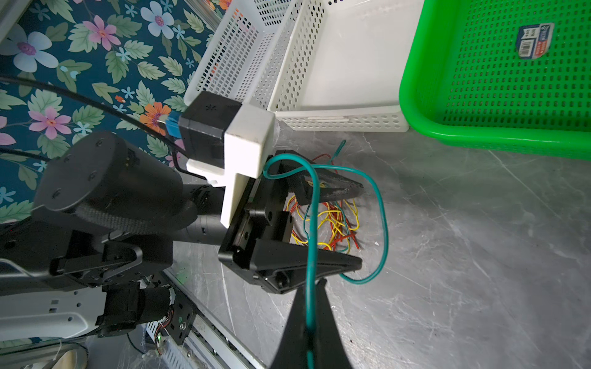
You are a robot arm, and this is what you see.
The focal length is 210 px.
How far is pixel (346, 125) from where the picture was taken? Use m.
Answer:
0.368
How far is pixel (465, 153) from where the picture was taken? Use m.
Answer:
0.291
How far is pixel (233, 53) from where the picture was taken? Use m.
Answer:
0.603
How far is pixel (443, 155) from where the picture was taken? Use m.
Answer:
0.304
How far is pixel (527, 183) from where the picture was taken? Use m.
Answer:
0.249
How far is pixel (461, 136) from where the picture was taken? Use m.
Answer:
0.216
